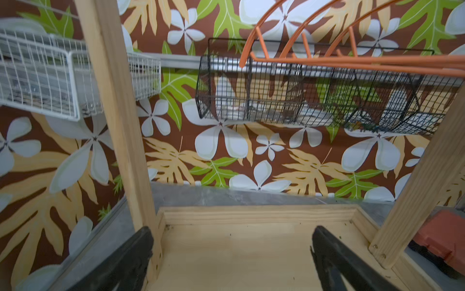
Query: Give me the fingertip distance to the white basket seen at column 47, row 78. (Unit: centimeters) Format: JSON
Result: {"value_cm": 29.2}
